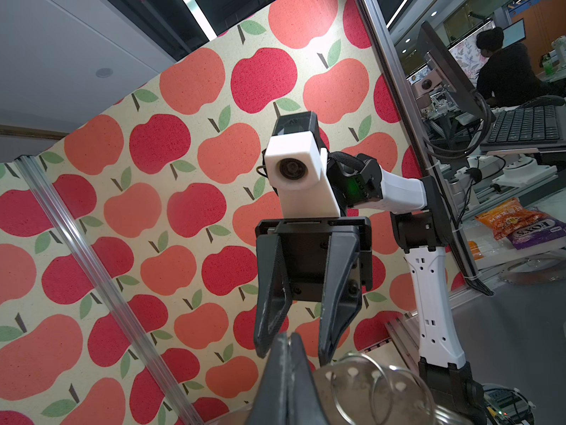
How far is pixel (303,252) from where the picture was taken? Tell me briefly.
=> About 21 centimetres.
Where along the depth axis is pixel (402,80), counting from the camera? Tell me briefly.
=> The camera is 63 centimetres from pixel (402,80).
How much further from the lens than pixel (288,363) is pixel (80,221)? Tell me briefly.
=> By about 67 centimetres.
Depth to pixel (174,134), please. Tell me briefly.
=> Pixel (174,134) sits about 68 centimetres away.
